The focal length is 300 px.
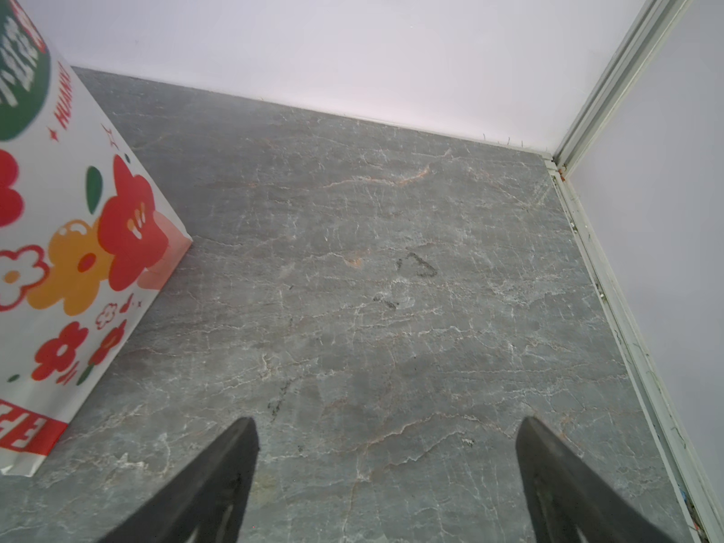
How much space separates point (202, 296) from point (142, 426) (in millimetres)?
112

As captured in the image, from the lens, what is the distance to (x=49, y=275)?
0.183 m

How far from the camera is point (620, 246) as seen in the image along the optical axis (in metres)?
0.429

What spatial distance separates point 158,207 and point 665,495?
49.9cm

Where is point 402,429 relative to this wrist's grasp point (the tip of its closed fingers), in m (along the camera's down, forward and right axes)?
(0.080, 0.170, 0.029)

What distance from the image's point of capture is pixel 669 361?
1.131 feet

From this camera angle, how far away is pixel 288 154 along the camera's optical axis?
0.466m

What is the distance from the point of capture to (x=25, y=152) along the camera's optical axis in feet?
0.492

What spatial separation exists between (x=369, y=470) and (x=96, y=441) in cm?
20.6

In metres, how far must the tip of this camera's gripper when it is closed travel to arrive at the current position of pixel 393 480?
0.184

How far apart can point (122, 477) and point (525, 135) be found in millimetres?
695

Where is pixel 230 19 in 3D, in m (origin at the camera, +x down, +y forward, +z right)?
(-0.377, 0.492, -0.208)

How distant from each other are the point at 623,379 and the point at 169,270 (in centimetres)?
47.8

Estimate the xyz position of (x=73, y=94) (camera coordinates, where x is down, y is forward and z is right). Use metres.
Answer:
(-0.093, 0.181, -0.161)

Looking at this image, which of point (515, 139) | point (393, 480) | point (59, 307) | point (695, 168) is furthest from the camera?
point (515, 139)

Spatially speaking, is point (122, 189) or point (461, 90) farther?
point (461, 90)

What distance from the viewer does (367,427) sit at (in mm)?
265

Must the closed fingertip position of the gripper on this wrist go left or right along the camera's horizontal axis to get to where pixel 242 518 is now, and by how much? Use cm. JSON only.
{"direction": "left", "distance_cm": 4.3}

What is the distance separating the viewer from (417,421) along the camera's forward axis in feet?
0.885

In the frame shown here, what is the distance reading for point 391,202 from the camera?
1.402ft

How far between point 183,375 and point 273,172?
0.891 ft

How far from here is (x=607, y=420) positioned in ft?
0.920

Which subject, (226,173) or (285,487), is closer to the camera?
(285,487)

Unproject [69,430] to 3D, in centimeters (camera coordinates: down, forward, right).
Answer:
(11.1, 25.3, -21.8)

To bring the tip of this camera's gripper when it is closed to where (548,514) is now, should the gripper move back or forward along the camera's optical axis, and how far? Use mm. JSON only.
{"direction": "back", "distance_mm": 19}

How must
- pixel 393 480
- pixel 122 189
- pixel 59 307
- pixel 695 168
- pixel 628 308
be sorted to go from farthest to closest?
1. pixel 628 308
2. pixel 695 168
3. pixel 393 480
4. pixel 122 189
5. pixel 59 307

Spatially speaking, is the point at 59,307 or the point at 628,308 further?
the point at 628,308
